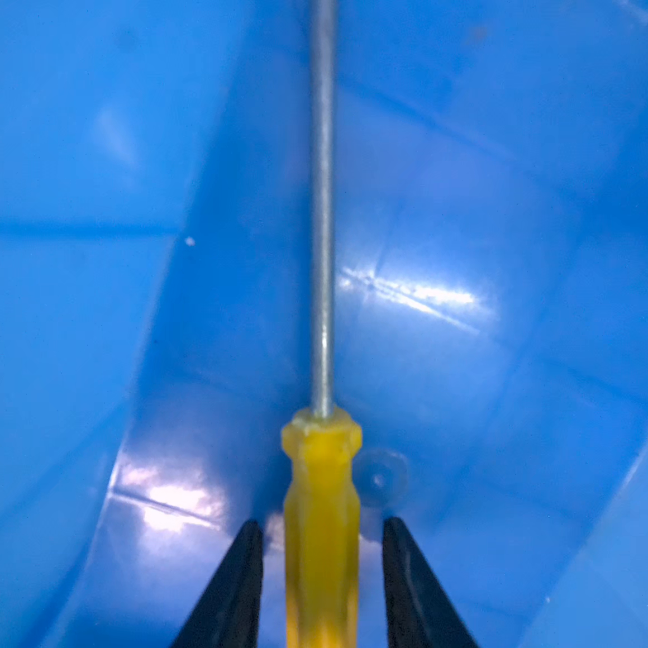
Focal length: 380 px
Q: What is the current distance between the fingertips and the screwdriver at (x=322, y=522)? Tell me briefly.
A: The screwdriver at (x=322, y=522) lies roughly 21 millimeters from the fingertips.
